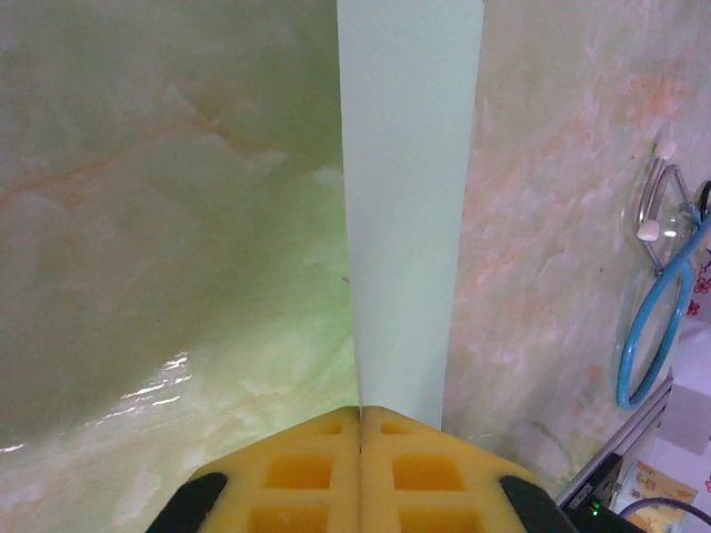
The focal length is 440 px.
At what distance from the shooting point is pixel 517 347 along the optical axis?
225 mm

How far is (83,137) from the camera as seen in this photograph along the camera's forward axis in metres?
0.078

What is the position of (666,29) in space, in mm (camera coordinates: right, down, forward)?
(179, -137, 250)

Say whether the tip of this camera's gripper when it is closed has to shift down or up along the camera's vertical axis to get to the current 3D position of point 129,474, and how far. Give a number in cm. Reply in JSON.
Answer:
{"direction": "down", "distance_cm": 1.9}

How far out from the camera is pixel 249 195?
4.05 inches

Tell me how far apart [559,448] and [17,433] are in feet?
1.122

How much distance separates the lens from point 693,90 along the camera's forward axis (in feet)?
1.040

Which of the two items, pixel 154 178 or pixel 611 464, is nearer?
pixel 154 178

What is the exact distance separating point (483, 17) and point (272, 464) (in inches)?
5.73

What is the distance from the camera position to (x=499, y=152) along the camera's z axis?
6.62 inches

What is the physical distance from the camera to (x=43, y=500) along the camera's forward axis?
0.089 metres

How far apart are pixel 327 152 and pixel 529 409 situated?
21.8cm

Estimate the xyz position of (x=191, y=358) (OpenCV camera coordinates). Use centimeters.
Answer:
(-3.9, 2.2, 10.4)

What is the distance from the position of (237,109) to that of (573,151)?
17.7cm

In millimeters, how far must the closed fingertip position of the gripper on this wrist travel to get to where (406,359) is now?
62

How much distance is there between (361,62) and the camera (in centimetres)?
11.2

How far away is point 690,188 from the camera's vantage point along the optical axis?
1.275 ft

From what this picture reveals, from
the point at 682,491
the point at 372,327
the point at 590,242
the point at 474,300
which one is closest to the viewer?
the point at 372,327

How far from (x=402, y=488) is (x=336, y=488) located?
0.016 metres

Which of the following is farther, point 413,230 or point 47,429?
point 413,230

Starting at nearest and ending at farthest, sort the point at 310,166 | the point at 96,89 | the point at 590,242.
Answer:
the point at 96,89 < the point at 310,166 < the point at 590,242

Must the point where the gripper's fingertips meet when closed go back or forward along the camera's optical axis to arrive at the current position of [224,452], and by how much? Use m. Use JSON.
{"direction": "forward", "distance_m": 0.022}

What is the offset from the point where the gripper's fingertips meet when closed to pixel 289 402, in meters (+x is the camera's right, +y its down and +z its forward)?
(-0.021, 0.010, 0.033)

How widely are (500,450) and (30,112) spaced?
0.845 ft

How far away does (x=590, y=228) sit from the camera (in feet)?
0.824

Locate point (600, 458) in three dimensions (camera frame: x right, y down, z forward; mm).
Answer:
(245, 192, 431)
